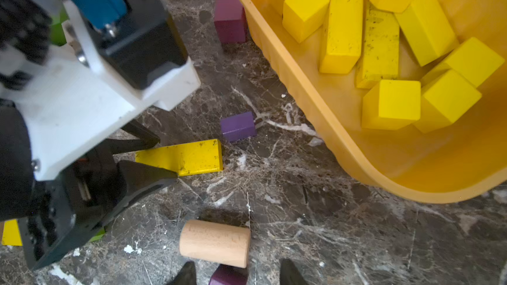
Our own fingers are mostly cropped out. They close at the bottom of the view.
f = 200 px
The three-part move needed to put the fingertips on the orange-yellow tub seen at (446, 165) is 159 mm to the right, 16 mm up and 71 mm forward.
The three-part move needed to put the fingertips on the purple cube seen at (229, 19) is 9 mm to the left, 115 mm up and 168 mm forward.
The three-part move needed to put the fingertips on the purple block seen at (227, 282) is 9 mm to the left, 70 mm down and 40 mm forward.
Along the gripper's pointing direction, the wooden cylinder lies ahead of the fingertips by 57 mm.
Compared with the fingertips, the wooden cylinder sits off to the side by 21 mm to the left.
